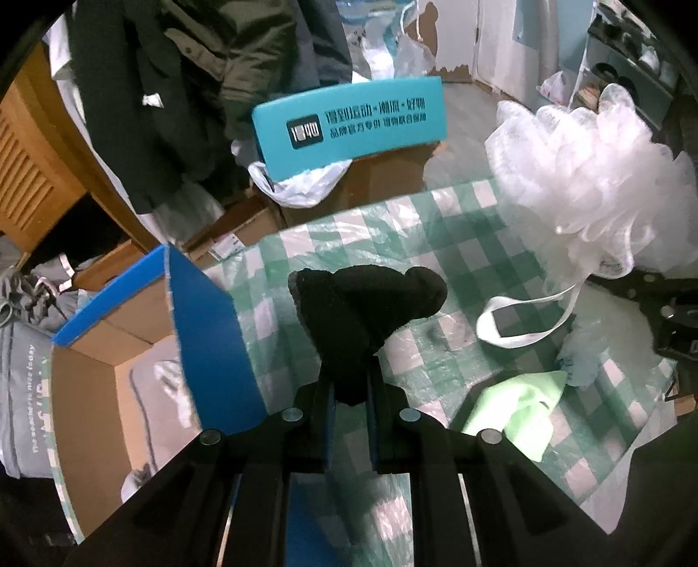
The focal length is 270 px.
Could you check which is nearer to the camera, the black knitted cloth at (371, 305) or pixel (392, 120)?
The black knitted cloth at (371, 305)
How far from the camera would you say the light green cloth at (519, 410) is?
16.7 cm
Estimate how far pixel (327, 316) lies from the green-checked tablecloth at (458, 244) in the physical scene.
22.5 cm
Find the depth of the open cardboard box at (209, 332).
18.1 cm
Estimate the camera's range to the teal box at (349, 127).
37.9 cm
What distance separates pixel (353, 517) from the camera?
16.1 cm
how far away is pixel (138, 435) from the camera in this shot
21.3 cm
